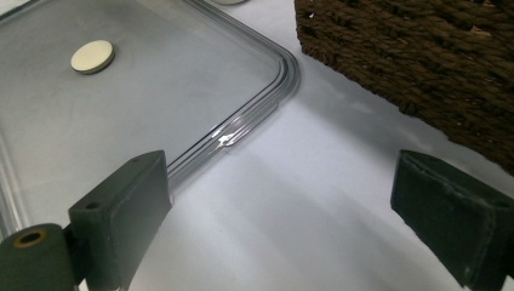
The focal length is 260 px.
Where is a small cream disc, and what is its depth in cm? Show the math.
Position in the image: (93, 57)
Edge pixels: (73, 67), (113, 47)
Span in pixels = sqrt((113 - 73)^2 + (67 - 47)^2) = 45 px
Real span: about 3.5 cm
Depth = focal length * real span / span in pixels = 260 * 3.5 / 45 = 20.2 cm
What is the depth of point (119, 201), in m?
0.06
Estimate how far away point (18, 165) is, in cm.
17.3
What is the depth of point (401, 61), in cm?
12.8
